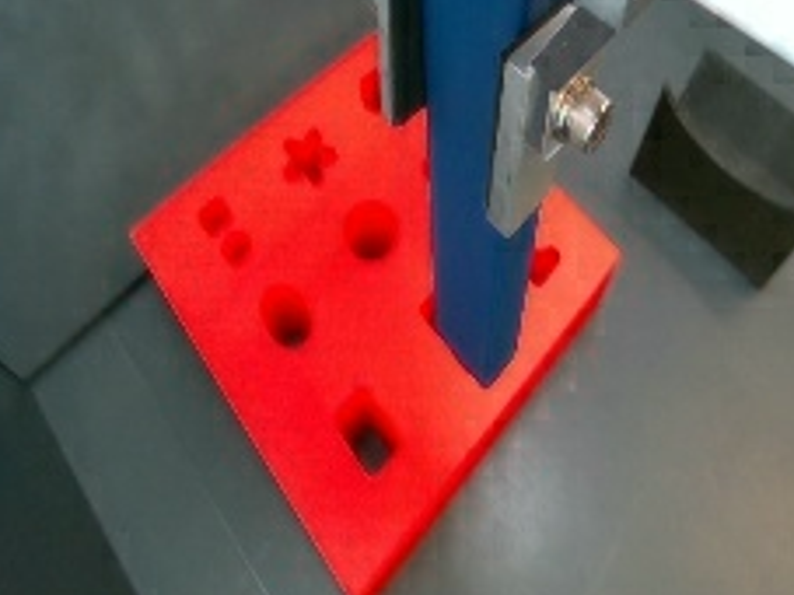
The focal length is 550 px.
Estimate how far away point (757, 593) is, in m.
0.325
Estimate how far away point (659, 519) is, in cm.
34.1
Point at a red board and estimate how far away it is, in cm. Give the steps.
Position in the image: (295, 264)
Endpoints: (191, 182), (498, 431)
Size in pixels = sqrt((498 - 191)^2 + (431 - 182)^2) = 395 px
True size: about 23.8 cm
Depth = focal length * true size / size in pixels = 550 * 23.8 / 395 = 33.1 cm
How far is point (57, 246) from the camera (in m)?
0.365
